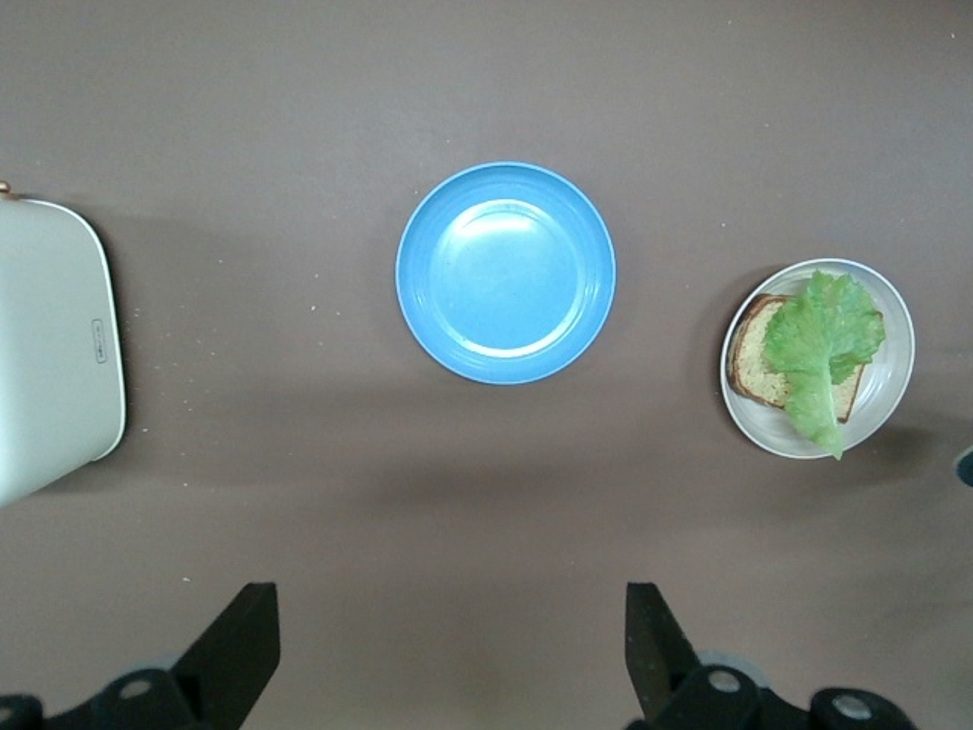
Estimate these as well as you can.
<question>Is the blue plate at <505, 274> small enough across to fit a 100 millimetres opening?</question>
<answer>no</answer>
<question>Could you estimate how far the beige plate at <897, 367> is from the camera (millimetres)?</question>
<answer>~591 millimetres</answer>
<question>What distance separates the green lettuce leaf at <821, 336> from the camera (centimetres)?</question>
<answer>~54.4 centimetres</answer>
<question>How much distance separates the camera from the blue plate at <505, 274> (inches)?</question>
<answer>~21.6 inches</answer>
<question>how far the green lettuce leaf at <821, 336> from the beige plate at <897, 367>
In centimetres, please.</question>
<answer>~11.7 centimetres</answer>
